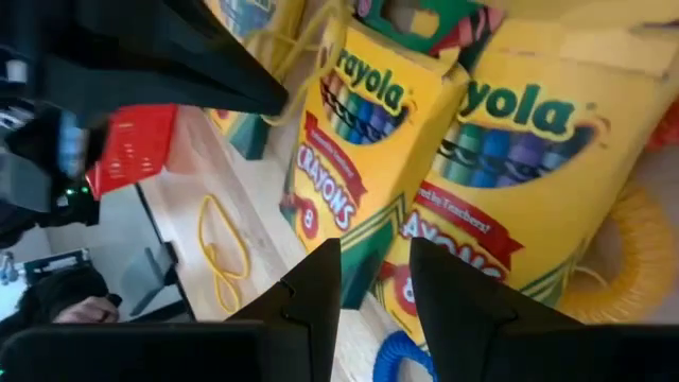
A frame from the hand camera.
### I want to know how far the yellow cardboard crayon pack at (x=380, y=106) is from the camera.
4.5 in

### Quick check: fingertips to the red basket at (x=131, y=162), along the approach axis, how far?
7.2 in

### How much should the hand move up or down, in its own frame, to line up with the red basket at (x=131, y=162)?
down by 0.9 in

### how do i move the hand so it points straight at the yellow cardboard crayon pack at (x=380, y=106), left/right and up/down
right by 0.1 in, then up by 1.7 in

